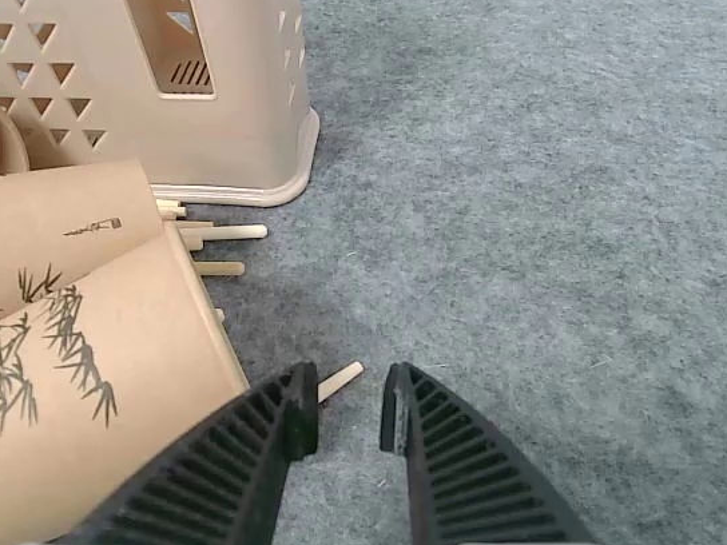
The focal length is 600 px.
Can you tell how far the point at (296, 466) is from the camera? (in inches) Tell me briefly.
Answer:
About 7.7 inches.
Can you tell how far the point at (666, 281) is from the camera? (in inches) Tell me briefly.
Answer:
About 9.2 inches.
Can you tell how far the point at (14, 537) is from the camera? (in inches) Tell me briefly.
Answer:
About 5.5 inches.
Can you tell how far the point at (536, 490) is from the camera? (in inches) Tell me briefly.
Answer:
About 3.5 inches.
Can you tell how far the point at (309, 0) is from the camera? (in inches) Tell me briefly.
Answer:
About 15.3 inches.
